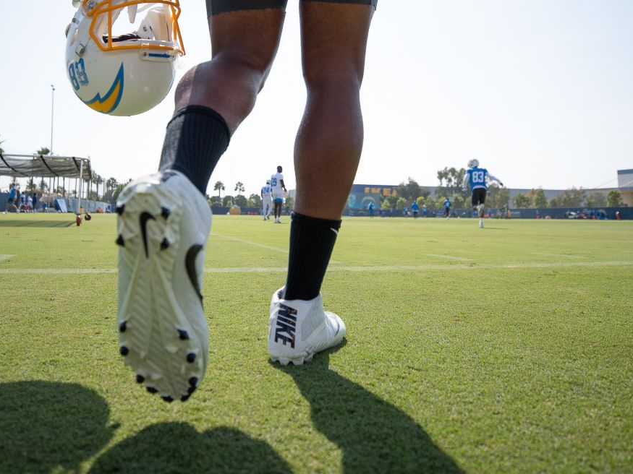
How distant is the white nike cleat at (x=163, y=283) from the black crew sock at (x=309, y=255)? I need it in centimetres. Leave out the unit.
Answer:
42
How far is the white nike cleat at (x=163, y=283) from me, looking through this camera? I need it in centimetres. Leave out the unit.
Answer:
70
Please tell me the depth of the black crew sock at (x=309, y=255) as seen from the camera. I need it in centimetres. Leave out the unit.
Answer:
106
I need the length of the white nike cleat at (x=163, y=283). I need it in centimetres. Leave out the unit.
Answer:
30
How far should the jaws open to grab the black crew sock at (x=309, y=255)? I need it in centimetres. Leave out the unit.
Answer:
8
